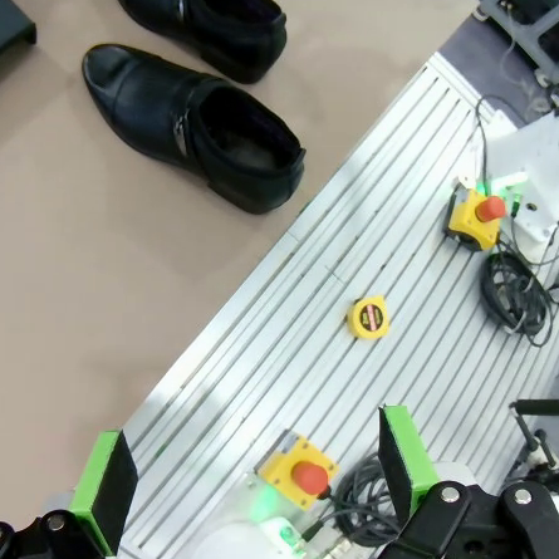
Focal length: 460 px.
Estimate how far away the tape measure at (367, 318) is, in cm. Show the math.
Physical span ≈ 6.1 cm
Edge pixels: (362, 298), (372, 339)
Span in pixels = √((372 - 362)² + (339 - 298)²) = 42 px
Distance = focal length · physical span / span in pixels = 460 · 6.1 / 42 = 66.8 cm
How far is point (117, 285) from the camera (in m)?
0.439
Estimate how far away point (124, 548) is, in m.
0.535
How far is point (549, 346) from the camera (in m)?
0.751
